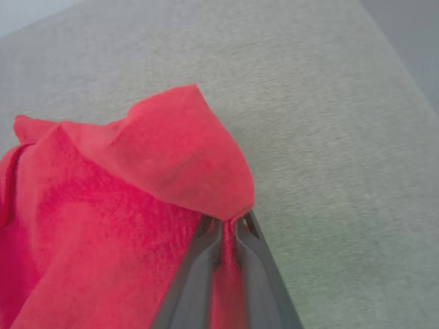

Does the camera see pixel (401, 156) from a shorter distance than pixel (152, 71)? Yes.
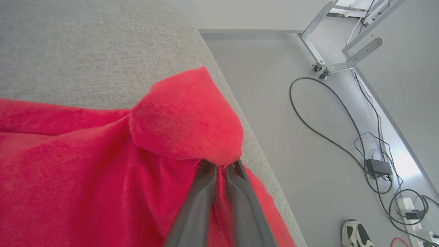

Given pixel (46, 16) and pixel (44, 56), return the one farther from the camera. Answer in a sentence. The farther one is pixel (46, 16).
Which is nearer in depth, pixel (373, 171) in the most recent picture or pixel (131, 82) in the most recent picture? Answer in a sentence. The closer one is pixel (131, 82) in the most recent picture.
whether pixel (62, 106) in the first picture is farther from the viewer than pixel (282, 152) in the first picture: Yes.
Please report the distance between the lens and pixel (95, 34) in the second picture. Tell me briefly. Roughly 171 mm.
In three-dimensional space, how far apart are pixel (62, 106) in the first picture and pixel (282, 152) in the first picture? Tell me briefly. Close to 217 mm.
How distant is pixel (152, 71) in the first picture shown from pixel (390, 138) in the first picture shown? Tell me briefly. Just about 218 mm.
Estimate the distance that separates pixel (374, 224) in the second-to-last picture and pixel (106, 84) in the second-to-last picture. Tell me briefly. Approximately 267 mm.
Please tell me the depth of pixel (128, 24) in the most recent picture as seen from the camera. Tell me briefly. Depth: 196 mm.
